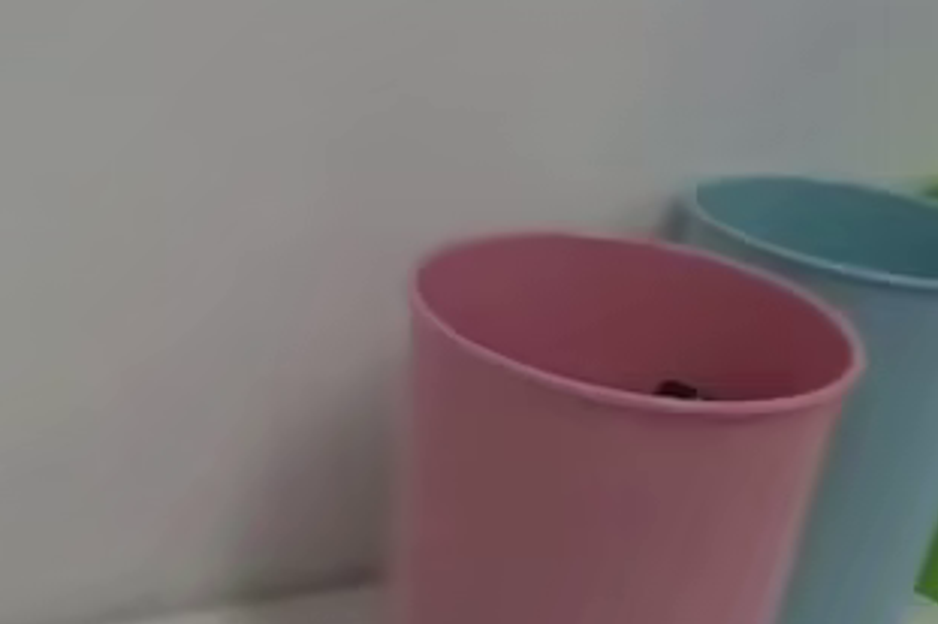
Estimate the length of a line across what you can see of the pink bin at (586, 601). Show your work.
Real size ~ 14.0 cm
Edges: (397, 555), (782, 585)
Size in pixels = sqrt((782 - 397)**2 + (585 - 555)**2) = 386 px
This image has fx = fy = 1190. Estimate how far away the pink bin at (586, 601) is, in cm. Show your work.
Depth = focal length * real size / size in pixels = 1190 * 14.0 / 386 = 43.2 cm
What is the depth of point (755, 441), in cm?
37.1
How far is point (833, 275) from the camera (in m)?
0.500
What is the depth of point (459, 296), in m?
0.479
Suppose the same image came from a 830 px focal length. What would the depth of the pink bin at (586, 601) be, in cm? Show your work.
Depth = focal length * real size / size in pixels = 830 * 14.0 / 386 = 30.1 cm
